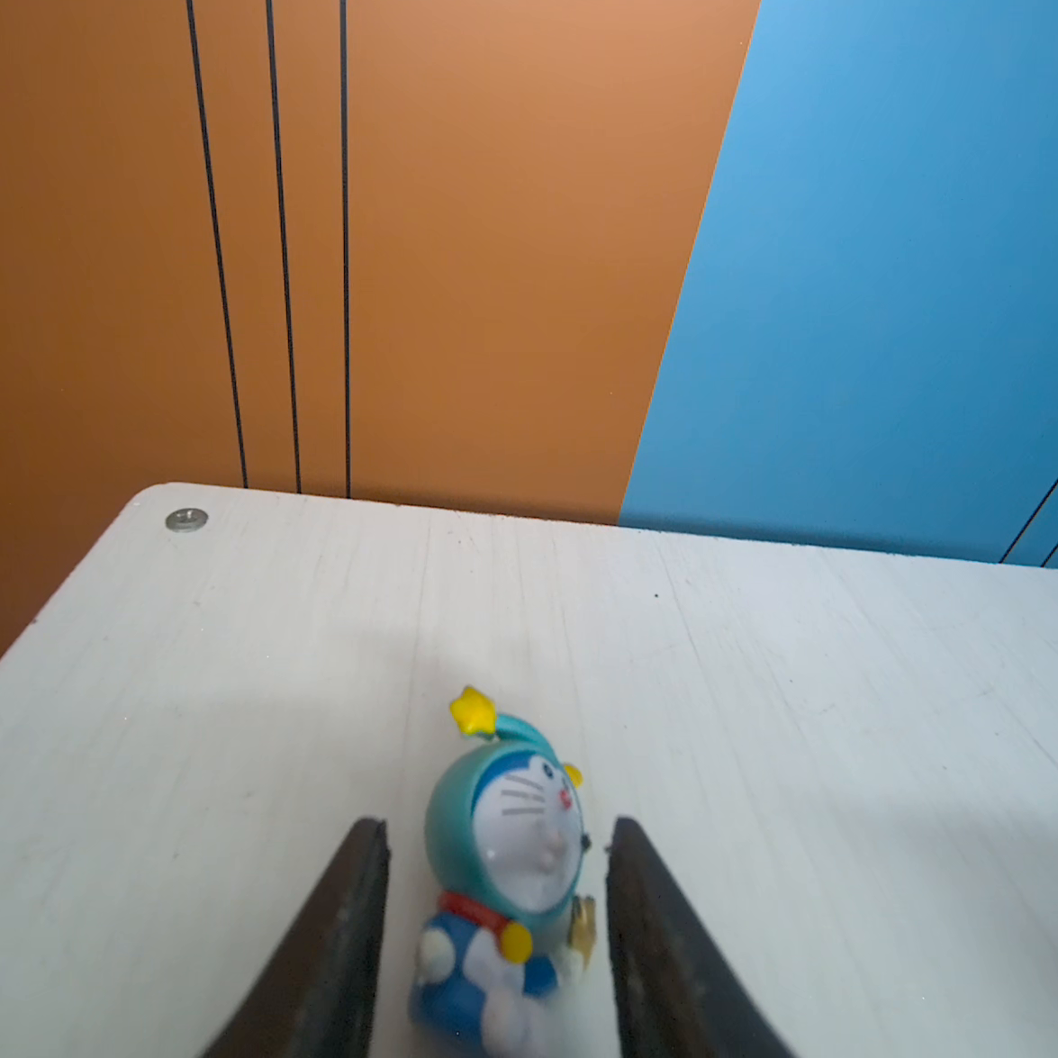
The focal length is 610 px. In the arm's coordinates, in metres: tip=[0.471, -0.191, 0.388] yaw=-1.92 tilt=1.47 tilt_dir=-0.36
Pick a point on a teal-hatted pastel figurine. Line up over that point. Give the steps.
Teal-hatted pastel figurine: pixel (510, 935)
Where the gripper would land: (500, 850)
Gap right in the picture ≈ 0.002 m
Gap up in the picture ≈ -0.009 m
Picture right, in the arm's axes = (cos(yaw), sin(yaw)) = (cos(-1.92), sin(-1.92)) = (-0.342, -0.940)
Picture up, in the arm's axes = (-sin(yaw), cos(yaw)) = (0.940, -0.342)
Move = gap right * picture right + gap up * picture up = 0.002 * (-0.342, -0.940) + (-0.009) * (0.940, -0.342) = (-0.009, 0.001) m
New position = tip + move = (0.471, -0.191) + (-0.009, 0.001) = (0.462, -0.190) m
Length of the move = sqrt((-0.009)^2 + 0.001^2) = 0.009 m
Lined up before moving (within 0.02 m)? 0.009 < 0.02, so yes
